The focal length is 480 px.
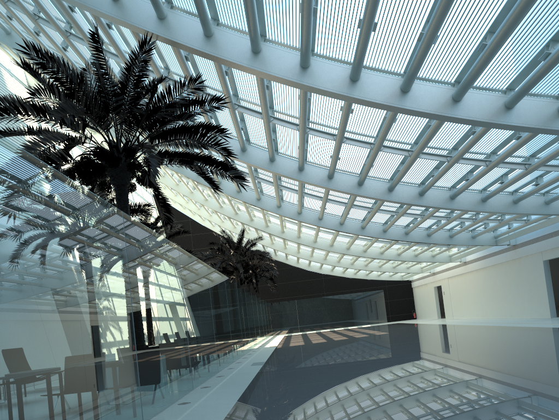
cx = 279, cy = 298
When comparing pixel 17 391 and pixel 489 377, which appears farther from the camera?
pixel 489 377

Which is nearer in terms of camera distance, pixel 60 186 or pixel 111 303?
pixel 60 186

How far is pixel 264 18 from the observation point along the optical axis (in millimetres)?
8415

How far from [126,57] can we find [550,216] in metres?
14.1

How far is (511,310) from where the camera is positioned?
21.9 metres

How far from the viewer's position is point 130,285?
593cm

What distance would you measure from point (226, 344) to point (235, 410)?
7021 mm

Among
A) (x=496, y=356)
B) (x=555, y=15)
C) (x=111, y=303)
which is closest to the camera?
(x=111, y=303)

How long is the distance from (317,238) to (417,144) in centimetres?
1503

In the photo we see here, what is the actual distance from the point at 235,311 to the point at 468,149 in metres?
8.68

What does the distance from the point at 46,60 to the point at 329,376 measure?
287 inches

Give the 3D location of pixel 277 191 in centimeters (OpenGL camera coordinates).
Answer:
(-7, 415, -1841)

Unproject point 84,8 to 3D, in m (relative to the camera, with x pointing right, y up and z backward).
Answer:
(-3.76, 5.60, -9.19)

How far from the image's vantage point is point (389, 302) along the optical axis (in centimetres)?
3934

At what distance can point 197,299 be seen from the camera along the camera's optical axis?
10.0m

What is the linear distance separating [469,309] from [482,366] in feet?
68.4

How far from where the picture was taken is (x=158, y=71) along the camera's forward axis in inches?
458

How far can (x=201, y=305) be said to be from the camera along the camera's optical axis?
34.0 ft

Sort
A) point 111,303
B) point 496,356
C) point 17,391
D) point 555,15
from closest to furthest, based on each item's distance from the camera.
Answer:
1. point 17,391
2. point 111,303
3. point 496,356
4. point 555,15

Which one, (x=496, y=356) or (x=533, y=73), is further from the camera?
(x=496, y=356)

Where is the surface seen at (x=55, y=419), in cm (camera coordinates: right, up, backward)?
(-179, -97, -381)

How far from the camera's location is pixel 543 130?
874 cm

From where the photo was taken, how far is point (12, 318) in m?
3.39
